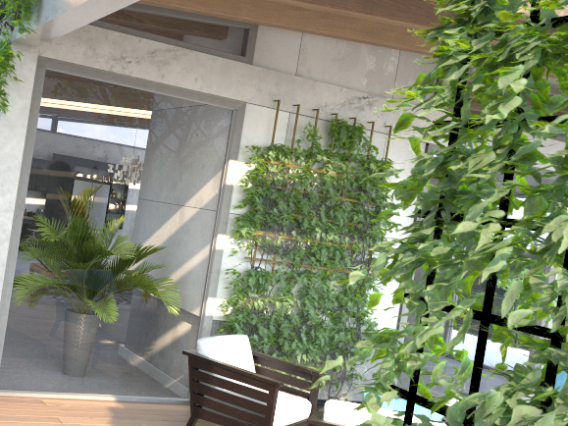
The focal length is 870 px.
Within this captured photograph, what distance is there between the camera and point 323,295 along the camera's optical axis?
310 inches

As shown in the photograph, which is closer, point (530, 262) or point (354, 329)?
point (530, 262)

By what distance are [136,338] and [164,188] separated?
1.27 meters

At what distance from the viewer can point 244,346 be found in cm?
672

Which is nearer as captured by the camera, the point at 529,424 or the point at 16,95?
the point at 529,424

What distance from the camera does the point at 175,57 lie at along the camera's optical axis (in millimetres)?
7175

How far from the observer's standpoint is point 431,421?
6.61 ft

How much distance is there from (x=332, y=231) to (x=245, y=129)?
3.96 feet

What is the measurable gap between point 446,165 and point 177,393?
5899 mm

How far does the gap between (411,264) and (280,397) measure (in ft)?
14.9

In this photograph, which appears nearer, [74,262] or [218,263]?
[74,262]

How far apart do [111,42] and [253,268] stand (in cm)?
224

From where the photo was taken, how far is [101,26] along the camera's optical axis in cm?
688

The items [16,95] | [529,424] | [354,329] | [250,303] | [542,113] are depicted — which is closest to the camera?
[529,424]

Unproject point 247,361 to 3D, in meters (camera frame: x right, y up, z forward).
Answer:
(-0.28, -1.14, 6.67)

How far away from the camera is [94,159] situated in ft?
22.8

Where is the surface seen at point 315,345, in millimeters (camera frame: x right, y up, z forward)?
(284, -1201, 7912)

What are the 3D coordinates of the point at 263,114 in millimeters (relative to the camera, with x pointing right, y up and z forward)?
(-183, 863, 7640)

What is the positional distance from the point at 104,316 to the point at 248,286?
127 cm

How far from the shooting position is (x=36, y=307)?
22.4 feet

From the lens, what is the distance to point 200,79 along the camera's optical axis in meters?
7.30

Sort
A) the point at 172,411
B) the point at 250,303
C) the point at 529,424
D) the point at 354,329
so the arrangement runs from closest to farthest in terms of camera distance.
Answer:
the point at 529,424, the point at 172,411, the point at 250,303, the point at 354,329

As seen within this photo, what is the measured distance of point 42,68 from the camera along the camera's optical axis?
21.9 feet
